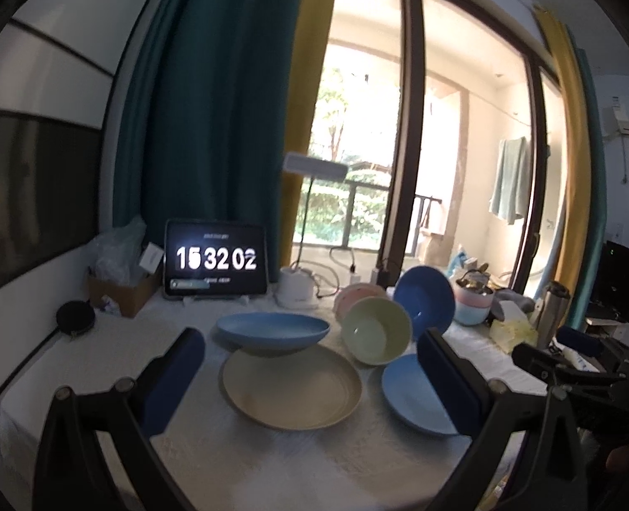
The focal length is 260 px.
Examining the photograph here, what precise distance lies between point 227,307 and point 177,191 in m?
0.306

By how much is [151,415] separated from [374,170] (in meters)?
2.384

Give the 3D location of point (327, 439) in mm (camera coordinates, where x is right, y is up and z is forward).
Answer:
(17, -219, 248)

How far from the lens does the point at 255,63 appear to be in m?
0.475

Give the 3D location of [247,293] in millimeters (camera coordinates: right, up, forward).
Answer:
(-156, -89, 576)

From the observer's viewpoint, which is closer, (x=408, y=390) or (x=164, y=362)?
(x=164, y=362)

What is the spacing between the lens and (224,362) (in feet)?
1.173

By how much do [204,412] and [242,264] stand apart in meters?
0.379

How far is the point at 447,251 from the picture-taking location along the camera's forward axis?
7.917ft

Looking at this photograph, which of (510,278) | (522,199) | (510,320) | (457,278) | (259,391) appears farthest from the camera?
(522,199)

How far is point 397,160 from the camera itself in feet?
2.594

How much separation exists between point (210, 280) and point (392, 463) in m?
0.494

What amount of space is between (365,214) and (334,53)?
61.73 inches

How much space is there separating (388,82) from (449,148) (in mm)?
905

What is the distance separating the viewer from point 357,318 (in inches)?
17.30

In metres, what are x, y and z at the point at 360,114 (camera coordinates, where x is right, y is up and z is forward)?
(0.422, 1.268, 2.029)

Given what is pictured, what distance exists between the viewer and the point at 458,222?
7.685 feet

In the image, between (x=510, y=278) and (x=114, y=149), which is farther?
(x=510, y=278)

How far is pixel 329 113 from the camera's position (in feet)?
6.489

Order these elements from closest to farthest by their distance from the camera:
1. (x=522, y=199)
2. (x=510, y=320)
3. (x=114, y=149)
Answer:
(x=114, y=149), (x=510, y=320), (x=522, y=199)

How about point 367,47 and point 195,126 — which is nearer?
point 195,126

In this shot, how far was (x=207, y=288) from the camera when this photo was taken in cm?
53.2

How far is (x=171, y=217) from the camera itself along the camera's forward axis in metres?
0.566
